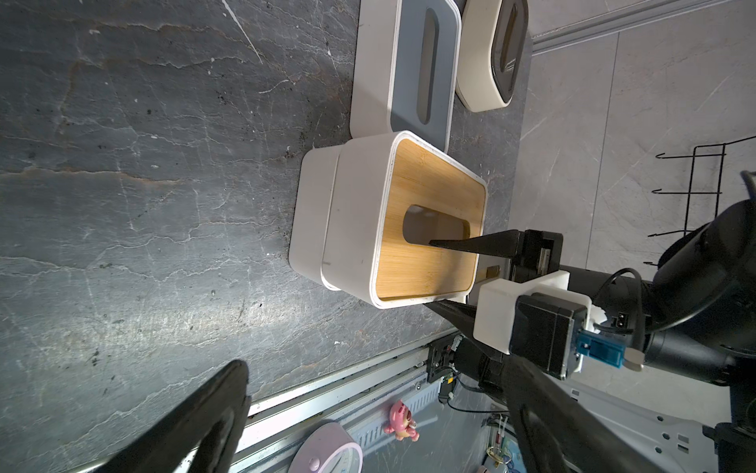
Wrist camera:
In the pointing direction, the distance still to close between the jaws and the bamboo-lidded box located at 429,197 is 145 mm.
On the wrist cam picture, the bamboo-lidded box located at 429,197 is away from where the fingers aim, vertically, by 9 mm up.
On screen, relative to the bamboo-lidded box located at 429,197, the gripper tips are lower.
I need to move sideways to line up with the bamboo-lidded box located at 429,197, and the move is 44 mm right.
